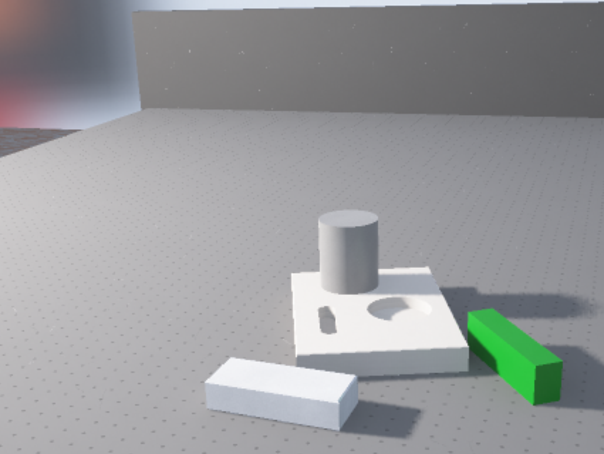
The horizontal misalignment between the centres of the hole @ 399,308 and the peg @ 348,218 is 4.8 cm.
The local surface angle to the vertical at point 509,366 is 0°.
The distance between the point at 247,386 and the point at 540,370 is 13.4 cm.
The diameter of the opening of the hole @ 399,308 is 3.6 cm.
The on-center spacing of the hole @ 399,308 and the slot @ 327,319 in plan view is 4.2 cm.
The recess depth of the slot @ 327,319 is 0.7 cm.
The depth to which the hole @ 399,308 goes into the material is 0.7 cm.
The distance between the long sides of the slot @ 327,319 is 0.9 cm.
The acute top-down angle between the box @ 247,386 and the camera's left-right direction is 21°.
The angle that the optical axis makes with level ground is 17°.
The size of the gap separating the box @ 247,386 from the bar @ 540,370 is 7.6 cm.
